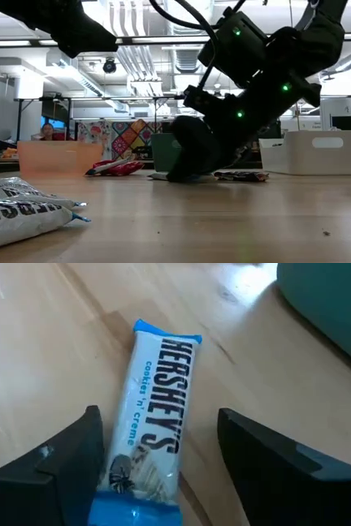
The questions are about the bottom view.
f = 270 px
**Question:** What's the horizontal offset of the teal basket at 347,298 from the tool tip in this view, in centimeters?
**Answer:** 7.8 cm to the right

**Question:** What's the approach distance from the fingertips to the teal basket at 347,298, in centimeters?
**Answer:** ~2.2 cm

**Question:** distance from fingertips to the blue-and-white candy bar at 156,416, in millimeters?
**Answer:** ~9 mm

